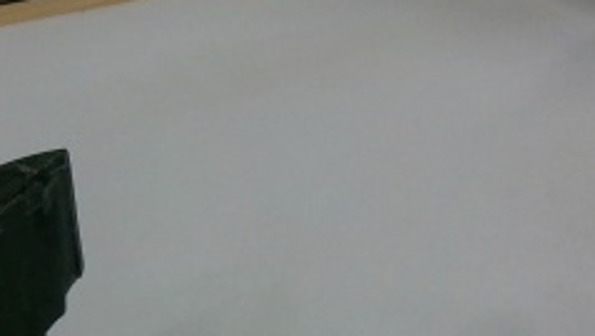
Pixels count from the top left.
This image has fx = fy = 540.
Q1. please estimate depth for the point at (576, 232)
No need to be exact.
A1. 9 in

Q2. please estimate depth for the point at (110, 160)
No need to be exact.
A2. 10 in

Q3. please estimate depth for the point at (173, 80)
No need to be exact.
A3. 12 in

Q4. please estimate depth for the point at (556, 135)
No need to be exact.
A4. 11 in

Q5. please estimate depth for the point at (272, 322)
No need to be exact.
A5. 7 in

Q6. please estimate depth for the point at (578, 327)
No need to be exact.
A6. 7 in

